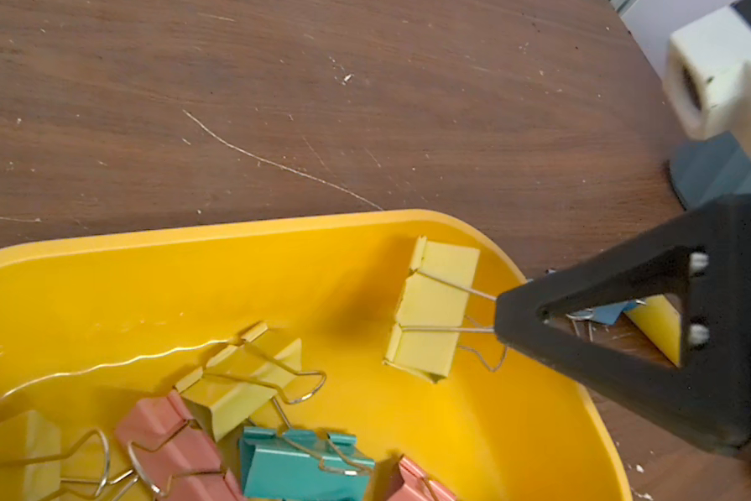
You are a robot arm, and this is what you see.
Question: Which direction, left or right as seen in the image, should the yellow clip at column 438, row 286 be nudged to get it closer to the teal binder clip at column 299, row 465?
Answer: left

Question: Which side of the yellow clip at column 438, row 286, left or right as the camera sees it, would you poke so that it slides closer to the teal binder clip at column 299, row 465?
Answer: right

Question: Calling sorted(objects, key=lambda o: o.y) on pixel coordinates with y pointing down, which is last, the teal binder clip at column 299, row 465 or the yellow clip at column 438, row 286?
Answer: the teal binder clip

